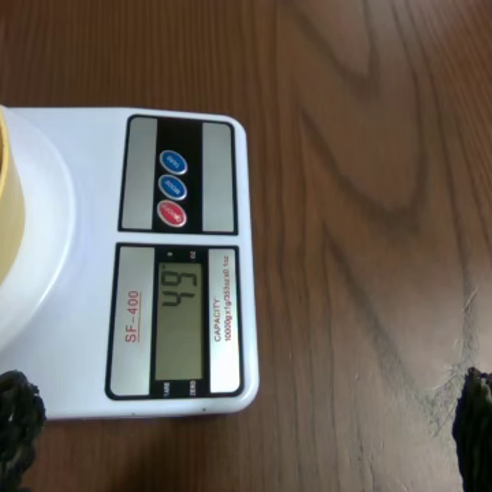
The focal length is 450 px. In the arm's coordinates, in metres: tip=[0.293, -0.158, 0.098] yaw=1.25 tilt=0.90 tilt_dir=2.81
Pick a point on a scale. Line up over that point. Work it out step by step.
Scale: pixel (118, 315)
Spot straight below the gripper: (245, 430)
Error right in the image ≈ -0.055 m
Error up in the image ≈ 0.044 m
Image right, in the arm's axes = (cos(yaw), sin(yaw)) = (cos(1.25), sin(1.25)) = (0.315, 0.949)
Image up, in the arm's axes = (-sin(yaw), cos(yaw)) = (-0.949, 0.315)
Move = error right × image right + error up × image up = -0.055 × (0.315, 0.949) + 0.044 × (-0.949, 0.315) = (-0.059, -0.038) m
Target = tip + move = (0.293, -0.158) + (-0.059, -0.038) = (0.234, -0.196) m
Length of the move = √((-0.059)² + (-0.038)²) = 0.070 m
Lined up already (within 0.02 m)? 0.070 ≥ 0.02, so no
